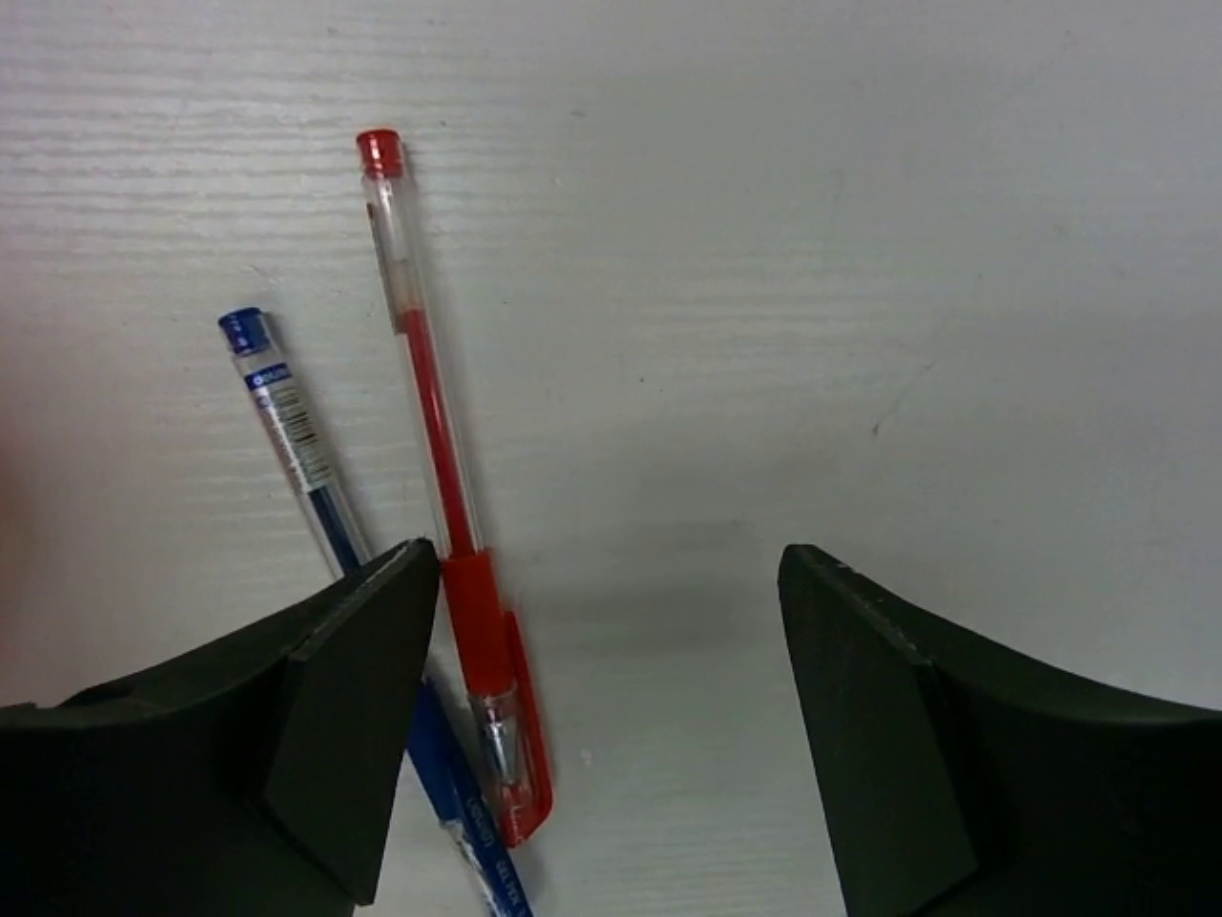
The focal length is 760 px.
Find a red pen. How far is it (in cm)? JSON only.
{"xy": [499, 688], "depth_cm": 15.8}
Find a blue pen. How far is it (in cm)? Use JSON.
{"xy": [451, 788], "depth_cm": 16.0}
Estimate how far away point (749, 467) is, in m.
0.162
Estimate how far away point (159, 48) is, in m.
0.140
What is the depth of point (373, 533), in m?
0.157
